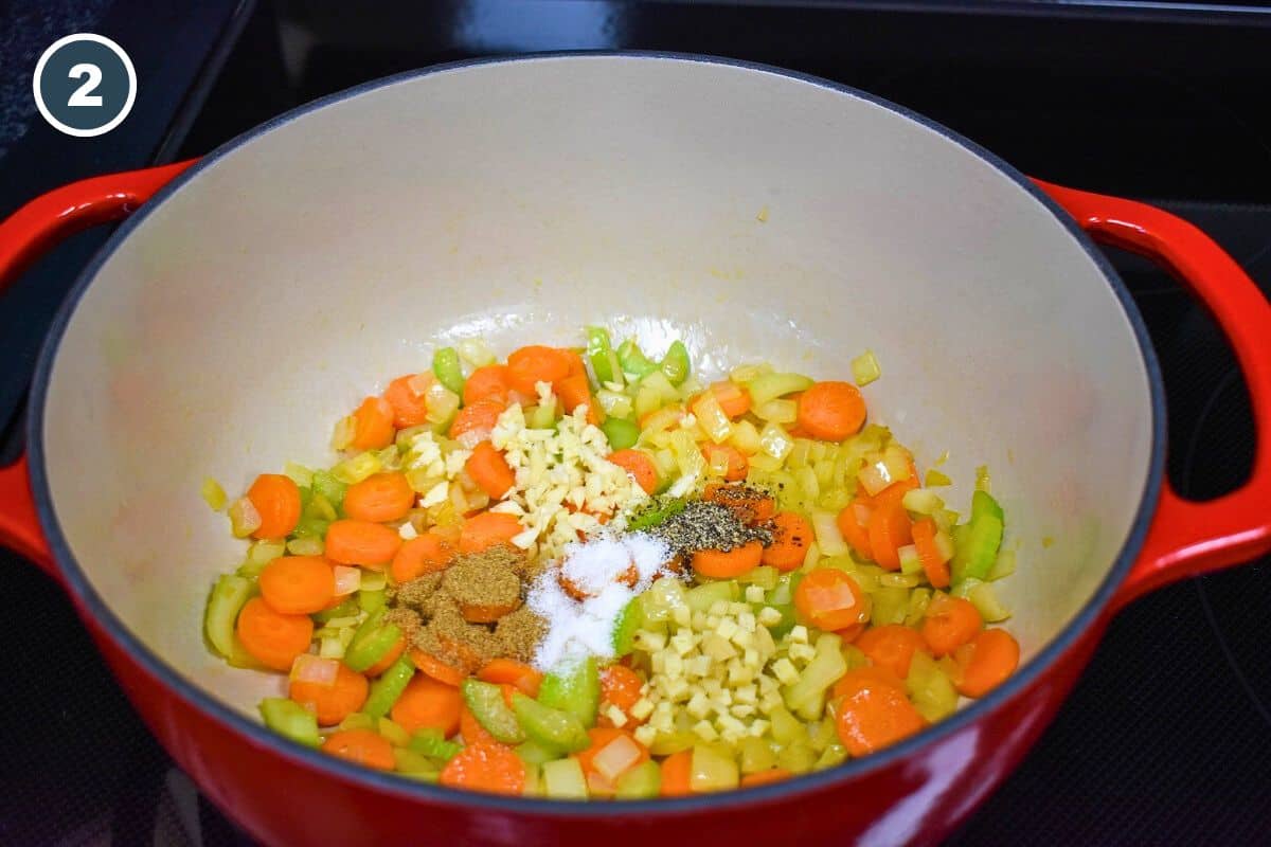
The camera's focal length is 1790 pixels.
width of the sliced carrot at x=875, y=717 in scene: 1 inch
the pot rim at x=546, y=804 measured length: 9 inches
